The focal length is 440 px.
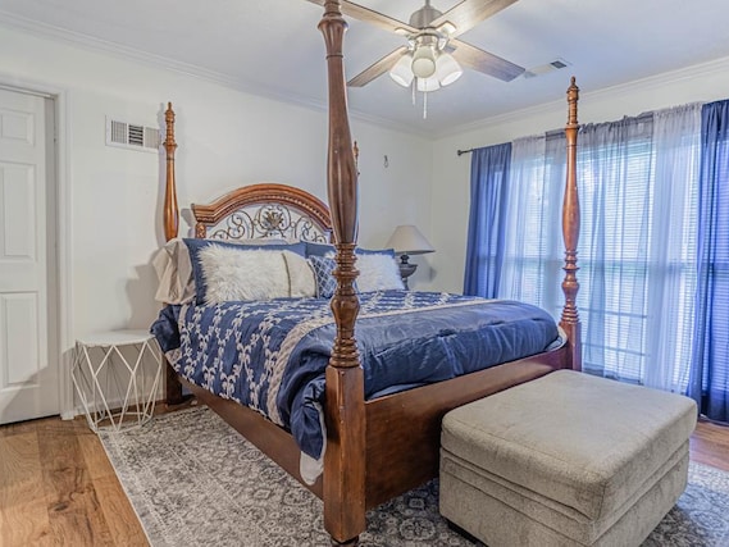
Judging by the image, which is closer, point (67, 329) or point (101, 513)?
point (101, 513)

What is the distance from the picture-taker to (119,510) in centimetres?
191

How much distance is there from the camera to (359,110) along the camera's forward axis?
4240mm

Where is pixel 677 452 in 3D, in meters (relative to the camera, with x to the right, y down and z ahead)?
(1.29, 0.74, 1.76)

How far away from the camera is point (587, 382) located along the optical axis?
211 centimetres

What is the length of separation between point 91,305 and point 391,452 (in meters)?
2.36

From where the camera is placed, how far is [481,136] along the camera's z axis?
4525mm

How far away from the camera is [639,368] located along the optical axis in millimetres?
3289

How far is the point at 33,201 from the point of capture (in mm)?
2880

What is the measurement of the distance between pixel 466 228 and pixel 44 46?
374 cm

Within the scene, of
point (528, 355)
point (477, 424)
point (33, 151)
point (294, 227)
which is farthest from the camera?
point (294, 227)

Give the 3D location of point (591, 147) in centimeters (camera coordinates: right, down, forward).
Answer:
(187, -104, 356)

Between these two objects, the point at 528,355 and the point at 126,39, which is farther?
the point at 126,39

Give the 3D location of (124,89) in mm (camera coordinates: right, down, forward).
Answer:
(-1641, -1267, 3090)

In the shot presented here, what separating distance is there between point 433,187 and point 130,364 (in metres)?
3.52

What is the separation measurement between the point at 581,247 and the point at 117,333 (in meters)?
3.55

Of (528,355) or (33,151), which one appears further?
(33,151)

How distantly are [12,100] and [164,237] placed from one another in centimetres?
117

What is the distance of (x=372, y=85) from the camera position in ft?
11.6

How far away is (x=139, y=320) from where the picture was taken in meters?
3.19

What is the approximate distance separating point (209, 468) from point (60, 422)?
1.29m

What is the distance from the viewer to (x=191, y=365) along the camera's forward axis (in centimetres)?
264

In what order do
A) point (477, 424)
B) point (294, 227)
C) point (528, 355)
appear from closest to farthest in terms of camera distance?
point (477, 424), point (528, 355), point (294, 227)
